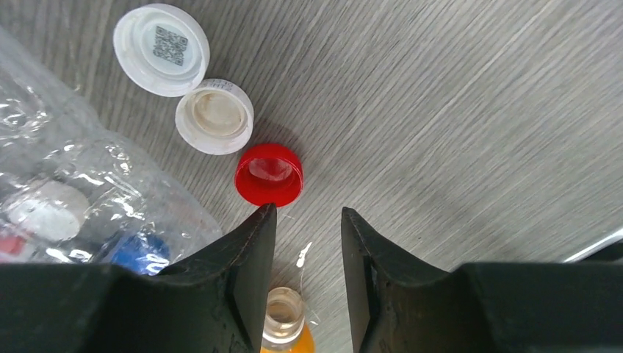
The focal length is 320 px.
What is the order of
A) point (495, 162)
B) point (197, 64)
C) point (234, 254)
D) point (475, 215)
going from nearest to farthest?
point (234, 254)
point (197, 64)
point (495, 162)
point (475, 215)

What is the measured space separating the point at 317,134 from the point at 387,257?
0.250 ft

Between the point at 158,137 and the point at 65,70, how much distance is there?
0.04 meters

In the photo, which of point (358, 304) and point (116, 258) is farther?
point (116, 258)

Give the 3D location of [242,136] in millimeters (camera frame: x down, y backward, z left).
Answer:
(-18, -138, 31)

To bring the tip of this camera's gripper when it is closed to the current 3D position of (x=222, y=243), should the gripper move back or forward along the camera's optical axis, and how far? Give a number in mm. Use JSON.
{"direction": "back", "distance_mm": 53}

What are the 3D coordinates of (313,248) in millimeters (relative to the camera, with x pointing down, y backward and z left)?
(45, -200, 0)

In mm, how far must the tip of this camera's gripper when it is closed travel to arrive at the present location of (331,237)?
50

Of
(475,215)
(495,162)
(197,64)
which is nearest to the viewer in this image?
(197,64)

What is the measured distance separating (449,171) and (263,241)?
0.346 feet

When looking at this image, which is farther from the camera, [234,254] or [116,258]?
[116,258]

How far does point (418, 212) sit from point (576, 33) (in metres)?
0.11

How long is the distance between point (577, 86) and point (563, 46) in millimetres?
22

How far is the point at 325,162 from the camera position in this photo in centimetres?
15.8

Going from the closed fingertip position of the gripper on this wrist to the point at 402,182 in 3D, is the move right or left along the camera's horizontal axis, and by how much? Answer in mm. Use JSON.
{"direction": "right", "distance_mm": 50}

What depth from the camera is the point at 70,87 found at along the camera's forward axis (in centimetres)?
12.9

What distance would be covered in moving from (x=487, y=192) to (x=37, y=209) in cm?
23.3

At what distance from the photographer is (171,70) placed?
0.398 feet

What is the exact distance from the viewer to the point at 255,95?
134mm

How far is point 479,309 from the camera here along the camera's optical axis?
34mm

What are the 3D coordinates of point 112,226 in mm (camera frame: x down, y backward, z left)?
(27, -172, 110)

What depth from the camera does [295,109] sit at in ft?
0.46

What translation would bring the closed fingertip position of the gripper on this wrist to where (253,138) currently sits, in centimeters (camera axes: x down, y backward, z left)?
(-3.5, 0.2, 2.5)

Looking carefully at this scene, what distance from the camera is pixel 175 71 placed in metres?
0.12

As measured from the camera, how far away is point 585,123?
0.15m

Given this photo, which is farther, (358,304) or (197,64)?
(197,64)

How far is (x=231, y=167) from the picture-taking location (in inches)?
6.20
